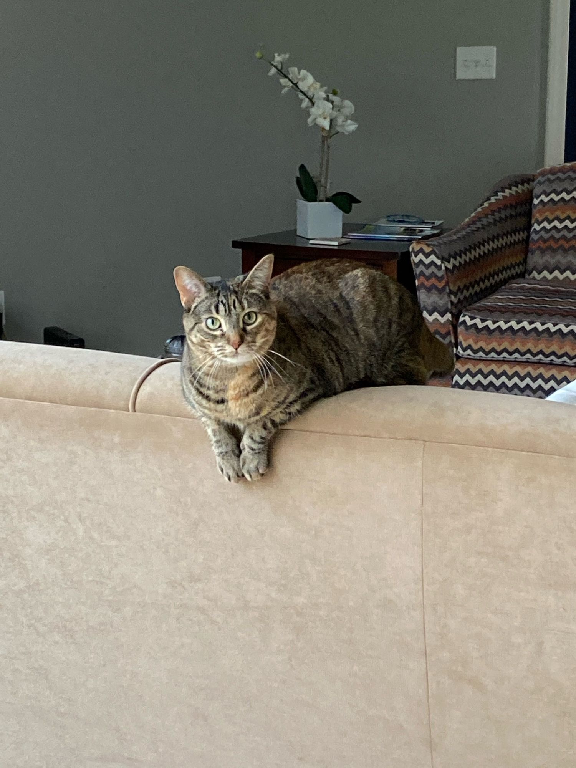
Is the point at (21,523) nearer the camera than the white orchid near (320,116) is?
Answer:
yes
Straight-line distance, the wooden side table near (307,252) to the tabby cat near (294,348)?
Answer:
1.75 m
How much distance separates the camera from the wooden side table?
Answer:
3.93 m
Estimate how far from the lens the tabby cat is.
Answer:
2.21 m
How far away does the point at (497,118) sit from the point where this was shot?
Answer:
4.27 m
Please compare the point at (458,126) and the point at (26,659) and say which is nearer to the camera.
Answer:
the point at (26,659)
